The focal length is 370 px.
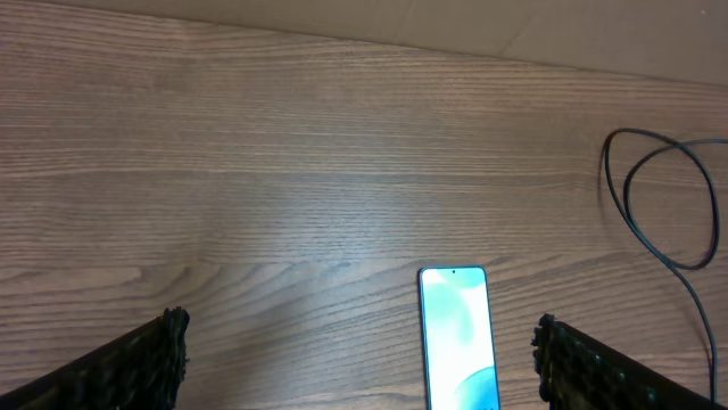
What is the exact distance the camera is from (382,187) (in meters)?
0.40

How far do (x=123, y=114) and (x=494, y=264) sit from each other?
40.8 cm

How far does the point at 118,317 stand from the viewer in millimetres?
310

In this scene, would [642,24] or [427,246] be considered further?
[642,24]

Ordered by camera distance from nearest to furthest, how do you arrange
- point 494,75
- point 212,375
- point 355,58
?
point 212,375, point 355,58, point 494,75

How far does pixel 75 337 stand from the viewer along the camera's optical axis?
30.0 centimetres

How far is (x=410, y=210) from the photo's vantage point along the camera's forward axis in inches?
15.73

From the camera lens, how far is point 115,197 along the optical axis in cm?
33.1

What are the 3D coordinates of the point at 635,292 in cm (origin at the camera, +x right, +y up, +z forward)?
(33.1, -10.6, 44.8)

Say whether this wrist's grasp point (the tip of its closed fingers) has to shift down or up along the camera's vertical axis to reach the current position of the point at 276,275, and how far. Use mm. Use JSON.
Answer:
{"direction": "down", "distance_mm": 32}

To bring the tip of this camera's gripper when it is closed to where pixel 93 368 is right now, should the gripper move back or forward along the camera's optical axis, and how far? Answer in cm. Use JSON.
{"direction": "back", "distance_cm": 2.9}

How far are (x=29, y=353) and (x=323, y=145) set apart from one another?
0.997 feet

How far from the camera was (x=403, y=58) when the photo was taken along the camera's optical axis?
1.451 feet

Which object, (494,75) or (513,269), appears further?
(494,75)

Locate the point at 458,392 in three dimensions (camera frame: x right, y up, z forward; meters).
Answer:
(0.092, -0.182, 0.360)

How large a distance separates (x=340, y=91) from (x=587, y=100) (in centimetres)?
34.3

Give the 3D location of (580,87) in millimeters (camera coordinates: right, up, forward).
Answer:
(296, 163, 503)

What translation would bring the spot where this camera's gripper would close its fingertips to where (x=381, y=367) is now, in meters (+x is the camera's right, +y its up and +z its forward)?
(0.017, -0.122, 0.260)

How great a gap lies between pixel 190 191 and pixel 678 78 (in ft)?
2.28

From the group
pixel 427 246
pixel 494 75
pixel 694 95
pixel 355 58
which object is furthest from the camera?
pixel 694 95

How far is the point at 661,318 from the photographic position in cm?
45.0

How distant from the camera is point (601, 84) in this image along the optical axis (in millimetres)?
514

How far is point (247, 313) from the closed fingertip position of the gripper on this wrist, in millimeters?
271

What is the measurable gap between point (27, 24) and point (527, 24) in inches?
20.21

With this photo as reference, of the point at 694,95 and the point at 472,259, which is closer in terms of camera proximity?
the point at 472,259

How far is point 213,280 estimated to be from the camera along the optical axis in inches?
13.21
